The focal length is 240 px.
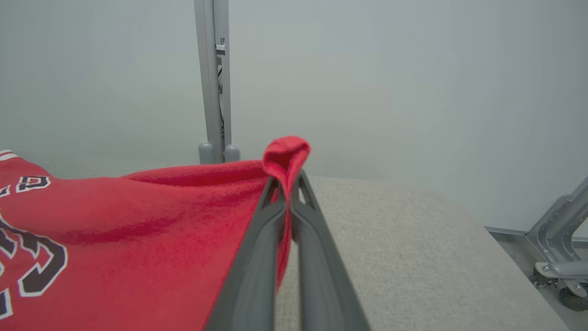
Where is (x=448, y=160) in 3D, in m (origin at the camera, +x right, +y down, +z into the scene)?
(0.406, -0.014, 0.619)

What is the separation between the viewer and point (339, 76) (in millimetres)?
511

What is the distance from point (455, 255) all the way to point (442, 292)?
0.06 m

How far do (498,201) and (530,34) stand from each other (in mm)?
461

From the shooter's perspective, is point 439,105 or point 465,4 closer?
point 465,4

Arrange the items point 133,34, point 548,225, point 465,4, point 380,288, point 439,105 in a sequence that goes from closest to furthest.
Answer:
point 380,288 → point 465,4 → point 133,34 → point 439,105 → point 548,225

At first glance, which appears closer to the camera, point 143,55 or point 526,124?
point 143,55

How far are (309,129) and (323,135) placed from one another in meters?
0.04

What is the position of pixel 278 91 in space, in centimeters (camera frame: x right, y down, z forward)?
(-3.6, -16.9, 53.5)

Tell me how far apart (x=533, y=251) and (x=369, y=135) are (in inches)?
23.77

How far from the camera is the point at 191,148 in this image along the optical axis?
624 millimetres

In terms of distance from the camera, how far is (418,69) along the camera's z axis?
499 mm

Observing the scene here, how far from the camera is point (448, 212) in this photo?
31.9cm

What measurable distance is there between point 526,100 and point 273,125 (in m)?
0.59

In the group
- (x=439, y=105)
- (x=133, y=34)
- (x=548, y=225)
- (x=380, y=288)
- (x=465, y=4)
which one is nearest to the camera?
(x=380, y=288)

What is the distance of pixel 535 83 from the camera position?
1.647ft

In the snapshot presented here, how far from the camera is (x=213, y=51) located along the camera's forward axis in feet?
1.63

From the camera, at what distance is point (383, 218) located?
0.29 meters

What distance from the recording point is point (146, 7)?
1.464 feet

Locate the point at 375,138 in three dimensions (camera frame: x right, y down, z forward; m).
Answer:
(0.204, -0.068, 0.592)

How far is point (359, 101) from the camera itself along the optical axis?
21.33 inches

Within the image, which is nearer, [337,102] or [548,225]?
[337,102]

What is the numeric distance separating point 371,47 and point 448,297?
0.45 meters
